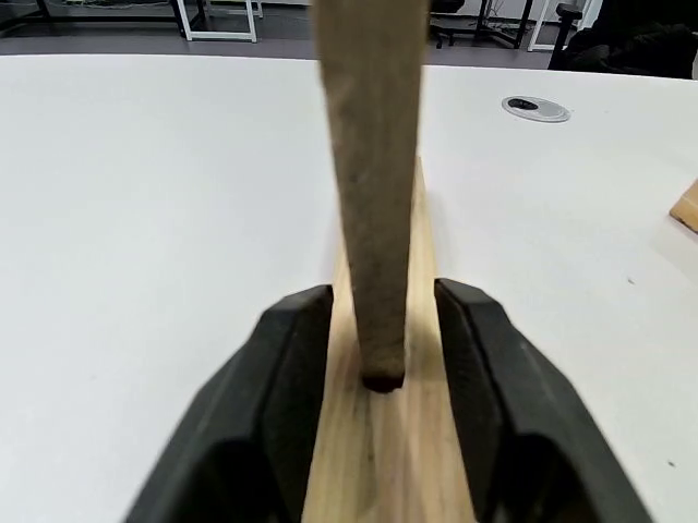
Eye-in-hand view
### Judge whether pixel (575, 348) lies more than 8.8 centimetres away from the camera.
Yep

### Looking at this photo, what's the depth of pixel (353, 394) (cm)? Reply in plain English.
9.8 centimetres or so.

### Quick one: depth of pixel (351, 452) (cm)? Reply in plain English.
Roughly 8.9 centimetres from the viewpoint.

